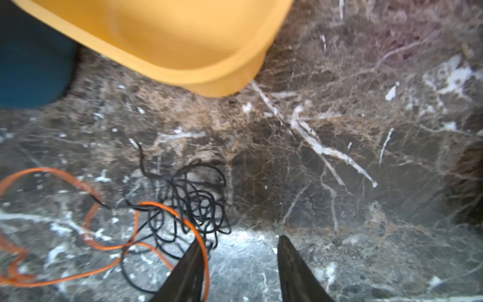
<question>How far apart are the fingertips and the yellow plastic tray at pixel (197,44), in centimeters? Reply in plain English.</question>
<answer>Distance from the claw tips to the yellow plastic tray is estimated at 14.4 centimeters.</answer>
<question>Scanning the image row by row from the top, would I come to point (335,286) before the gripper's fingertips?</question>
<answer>No.</answer>
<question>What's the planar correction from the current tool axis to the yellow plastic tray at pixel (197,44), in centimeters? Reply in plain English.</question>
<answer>The alignment correction needed for the yellow plastic tray at pixel (197,44) in gripper coordinates is 3.5 centimeters to the left and 9.7 centimeters up.</answer>
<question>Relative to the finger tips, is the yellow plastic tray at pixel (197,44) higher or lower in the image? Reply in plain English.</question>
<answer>In the image, the yellow plastic tray at pixel (197,44) appears higher than the finger tips.</answer>
